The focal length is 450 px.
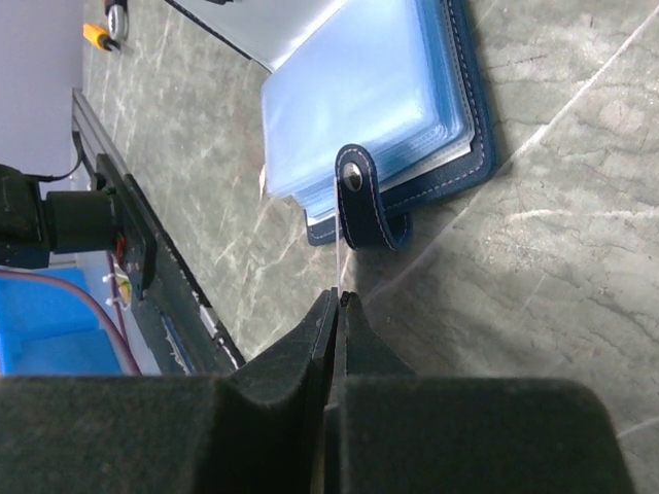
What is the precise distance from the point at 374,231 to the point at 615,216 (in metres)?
0.071

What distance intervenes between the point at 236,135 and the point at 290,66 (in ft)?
0.323

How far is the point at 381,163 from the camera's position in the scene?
0.489 ft

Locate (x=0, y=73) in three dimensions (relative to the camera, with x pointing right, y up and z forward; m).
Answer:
(-0.429, 0.227, 0.604)

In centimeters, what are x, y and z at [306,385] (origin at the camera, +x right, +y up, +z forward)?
(-0.4, -2.3, 7.5)

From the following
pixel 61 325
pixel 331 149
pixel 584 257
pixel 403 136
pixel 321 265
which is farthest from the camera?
pixel 61 325

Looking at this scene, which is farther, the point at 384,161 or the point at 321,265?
the point at 321,265

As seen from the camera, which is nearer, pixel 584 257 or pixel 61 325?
pixel 584 257

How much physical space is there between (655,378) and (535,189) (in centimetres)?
5.6

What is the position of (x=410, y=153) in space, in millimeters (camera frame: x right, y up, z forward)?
(26, 30, 141)

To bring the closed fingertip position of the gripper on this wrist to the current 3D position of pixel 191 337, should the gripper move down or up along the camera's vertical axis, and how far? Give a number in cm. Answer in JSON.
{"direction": "down", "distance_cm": 5.3}

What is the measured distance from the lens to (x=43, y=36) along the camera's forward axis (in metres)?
0.605

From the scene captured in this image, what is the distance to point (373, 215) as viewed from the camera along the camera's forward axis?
5.76 inches

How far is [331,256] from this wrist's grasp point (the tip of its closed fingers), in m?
0.057

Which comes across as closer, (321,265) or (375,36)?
(375,36)

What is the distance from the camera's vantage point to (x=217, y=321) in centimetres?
32.1

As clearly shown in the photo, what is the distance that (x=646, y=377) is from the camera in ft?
0.343

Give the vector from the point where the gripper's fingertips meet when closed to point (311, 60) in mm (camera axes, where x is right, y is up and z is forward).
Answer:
(-10, 89, 20)

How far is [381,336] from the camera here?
0.593 ft

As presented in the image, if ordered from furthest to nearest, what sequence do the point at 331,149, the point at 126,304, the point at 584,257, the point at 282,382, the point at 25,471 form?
the point at 126,304 > the point at 331,149 > the point at 584,257 > the point at 282,382 > the point at 25,471

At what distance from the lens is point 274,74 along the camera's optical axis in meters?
0.189

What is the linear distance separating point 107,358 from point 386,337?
513 millimetres

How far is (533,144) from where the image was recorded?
12.3 cm

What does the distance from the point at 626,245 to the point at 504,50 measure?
65 millimetres

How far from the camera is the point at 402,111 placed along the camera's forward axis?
134mm

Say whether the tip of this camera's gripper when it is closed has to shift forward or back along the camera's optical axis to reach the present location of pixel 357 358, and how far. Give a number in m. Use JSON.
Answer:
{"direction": "back", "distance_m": 0.062}

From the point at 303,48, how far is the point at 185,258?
22.8 cm
